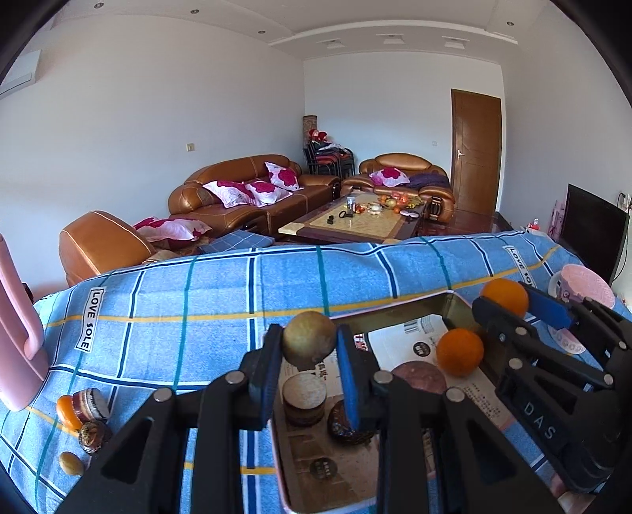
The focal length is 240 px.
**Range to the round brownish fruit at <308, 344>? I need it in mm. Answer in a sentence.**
The camera sees the round brownish fruit at <308, 344> at a depth of 107 millimetres.

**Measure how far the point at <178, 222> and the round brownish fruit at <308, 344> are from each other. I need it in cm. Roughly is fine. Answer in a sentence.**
As the crow flies, the point at <178, 222> to the round brownish fruit at <308, 344> is 141 centimetres.

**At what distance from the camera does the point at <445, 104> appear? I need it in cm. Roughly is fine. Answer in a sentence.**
The range from the camera to the point at <445, 104> is 279 centimetres.

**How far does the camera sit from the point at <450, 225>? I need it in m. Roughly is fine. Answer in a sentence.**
The camera sees the point at <450, 225> at a depth of 2.84 metres.

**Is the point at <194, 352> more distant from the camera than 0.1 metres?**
Yes

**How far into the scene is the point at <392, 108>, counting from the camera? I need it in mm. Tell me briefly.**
The point at <392, 108> sits 3222 millimetres from the camera.

